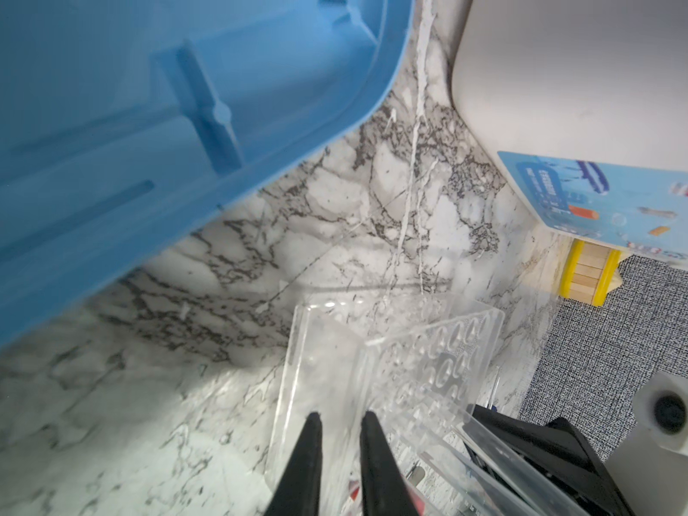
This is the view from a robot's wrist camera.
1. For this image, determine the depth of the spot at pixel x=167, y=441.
0.085 m
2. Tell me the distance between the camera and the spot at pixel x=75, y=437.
0.068 m
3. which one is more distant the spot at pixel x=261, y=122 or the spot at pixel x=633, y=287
The spot at pixel x=633, y=287
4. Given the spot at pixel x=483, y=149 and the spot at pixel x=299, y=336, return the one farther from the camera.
The spot at pixel x=483, y=149
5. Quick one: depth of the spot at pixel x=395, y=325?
0.163 m
